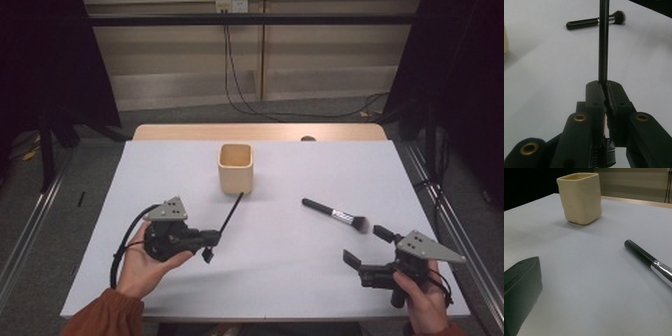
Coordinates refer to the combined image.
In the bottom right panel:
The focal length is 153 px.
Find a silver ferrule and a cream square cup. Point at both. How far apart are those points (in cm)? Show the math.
Silver ferrule: at (669, 276), depth: about 19.9 cm
Cream square cup: at (579, 198), depth: about 33.8 cm
Offset in the image plane: about 20.3 cm
Depth offset = 33.8 - 19.9 = 13.9 cm
Straight-line distance = sqrt(offset in the image plane^2 + depth offset^2) = sqrt(20.3^2 + 13.9^2) = 24.6 cm
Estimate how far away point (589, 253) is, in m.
0.284
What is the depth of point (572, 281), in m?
0.229
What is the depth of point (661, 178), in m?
1.349
